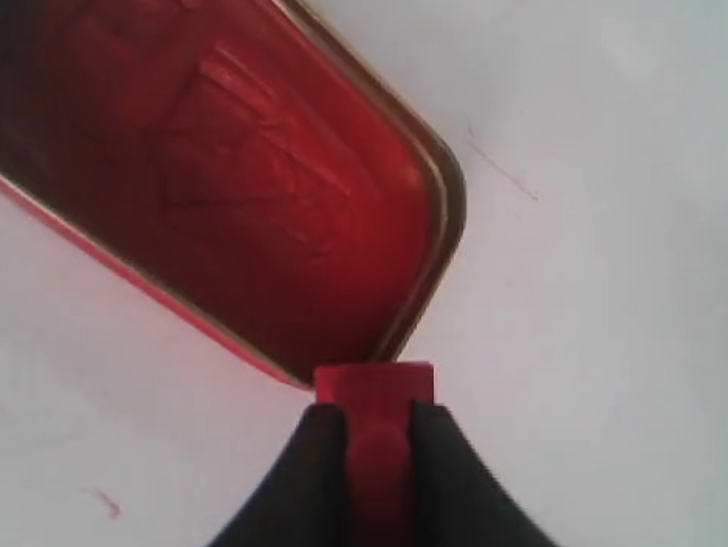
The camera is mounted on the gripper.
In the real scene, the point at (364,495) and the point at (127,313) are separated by 110 millimetres, point to point.
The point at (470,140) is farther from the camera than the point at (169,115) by 66 millimetres.
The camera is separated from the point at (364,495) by 102 millimetres.
